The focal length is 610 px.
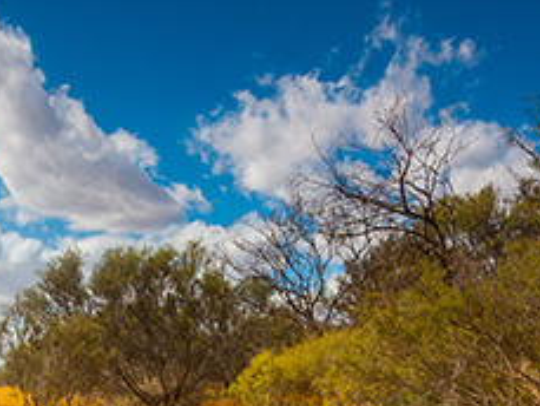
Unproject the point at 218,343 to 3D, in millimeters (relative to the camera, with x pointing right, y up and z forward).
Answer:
(-1640, -4421, 18209)

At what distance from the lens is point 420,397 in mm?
9427

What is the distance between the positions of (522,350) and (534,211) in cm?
768

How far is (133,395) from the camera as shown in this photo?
18.1 meters

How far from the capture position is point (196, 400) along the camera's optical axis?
17607 millimetres

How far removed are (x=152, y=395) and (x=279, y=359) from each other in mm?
6096

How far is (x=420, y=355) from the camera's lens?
26.2 ft

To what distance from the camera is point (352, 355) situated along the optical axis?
1068cm

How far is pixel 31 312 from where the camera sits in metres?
17.6

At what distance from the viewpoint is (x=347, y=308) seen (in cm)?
1702

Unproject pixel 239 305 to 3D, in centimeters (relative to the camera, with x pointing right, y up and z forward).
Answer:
(-103, -339, 1907)

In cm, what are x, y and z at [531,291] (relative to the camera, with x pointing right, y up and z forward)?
(311, -113, 748)

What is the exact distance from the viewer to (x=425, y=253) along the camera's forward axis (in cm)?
1445

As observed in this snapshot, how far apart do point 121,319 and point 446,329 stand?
39.5 feet

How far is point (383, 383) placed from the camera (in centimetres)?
929
